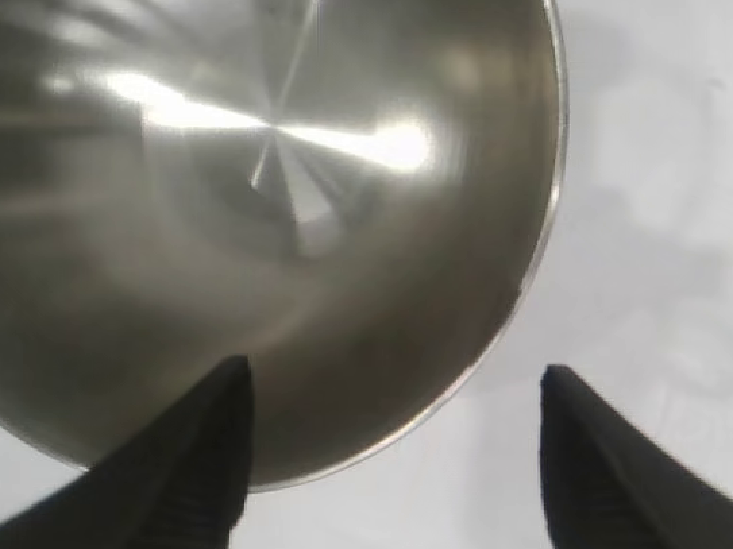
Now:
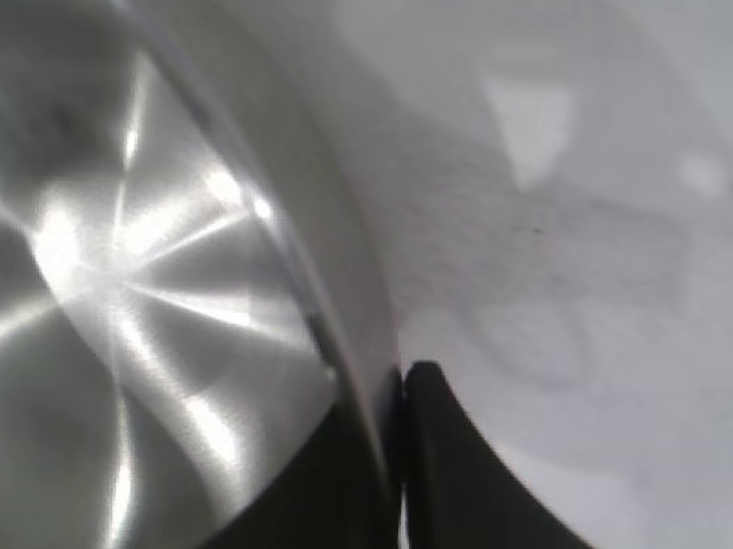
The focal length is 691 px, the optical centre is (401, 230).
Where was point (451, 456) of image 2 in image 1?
on the gripper
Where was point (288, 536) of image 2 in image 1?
on the gripper
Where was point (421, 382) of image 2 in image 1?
on the gripper
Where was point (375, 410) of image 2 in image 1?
on the gripper
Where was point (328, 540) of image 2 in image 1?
on the gripper
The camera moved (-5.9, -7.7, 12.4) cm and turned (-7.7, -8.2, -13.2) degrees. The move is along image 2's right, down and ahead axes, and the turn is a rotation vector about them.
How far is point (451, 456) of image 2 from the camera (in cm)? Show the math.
Same point in image 1: it moves with the camera, so can't triangulate
Estimated depth: about 8.8 cm
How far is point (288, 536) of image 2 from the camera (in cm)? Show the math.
Same point in image 1: it moves with the camera, so can't triangulate
Estimated depth: about 7.0 cm
